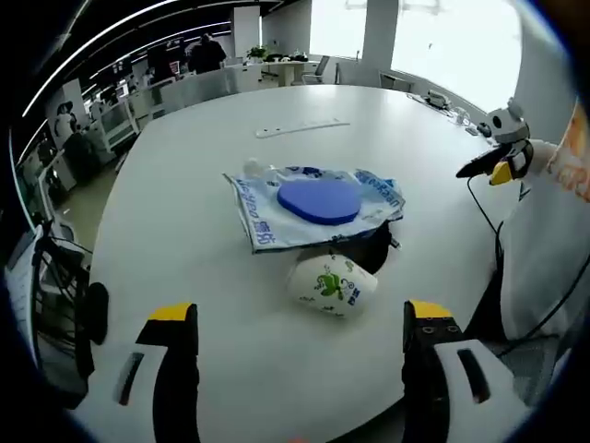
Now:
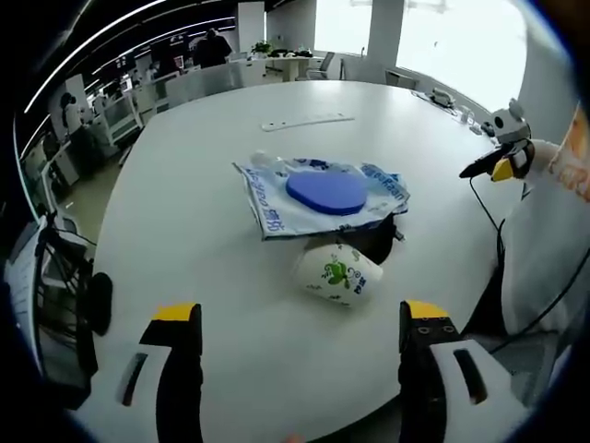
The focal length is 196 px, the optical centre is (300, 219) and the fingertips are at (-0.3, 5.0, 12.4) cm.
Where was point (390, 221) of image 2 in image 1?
[385, 228]
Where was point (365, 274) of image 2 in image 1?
[359, 285]
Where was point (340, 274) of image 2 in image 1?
[333, 286]
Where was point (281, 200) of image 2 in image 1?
[273, 211]
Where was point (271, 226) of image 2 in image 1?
[261, 239]
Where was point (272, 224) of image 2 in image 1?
[262, 237]
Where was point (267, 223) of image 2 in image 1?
[257, 236]
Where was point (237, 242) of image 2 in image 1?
[231, 249]
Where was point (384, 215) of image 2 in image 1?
[379, 223]
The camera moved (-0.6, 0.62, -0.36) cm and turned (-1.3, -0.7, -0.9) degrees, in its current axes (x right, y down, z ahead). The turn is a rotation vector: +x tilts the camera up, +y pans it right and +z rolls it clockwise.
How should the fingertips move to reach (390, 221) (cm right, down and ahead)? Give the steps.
In image 1: (385, 228)
Lens distortion: small
With the camera's turn undone = (385, 228) rotated by (1.3, 0.7, 0.9) degrees = (388, 225)
Parallax in y = 225 - 221 = 4 px, too small to triangulate
Depth ≈ 26.8 cm
Right of the camera ≈ 13.3 cm
Down from the camera ≈ 0.2 cm
Offset = (right, down, depth) - fingertips = (13.3, 0.2, 26.8) - (-0.3, 5.0, 12.4) = (13.6, -4.8, 14.4) cm
Between the fingers? no
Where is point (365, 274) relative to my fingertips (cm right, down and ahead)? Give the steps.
In image 1: (359, 285)
Lens distortion: small
With the camera's turn undone = (359, 285) rotated by (1.3, 0.7, 0.9) degrees = (360, 281)
Parallax in y = 281 - 274 = 7 px, too small to triangulate
Depth ≈ 17.9 cm
Right of the camera ≈ 6.4 cm
Down from the camera ≈ 5.4 cm
Offset = (right, down, depth) - fingertips = (6.4, 5.4, 17.9) - (-0.3, 5.0, 12.4) = (6.7, 0.4, 5.5) cm
Between the fingers? no
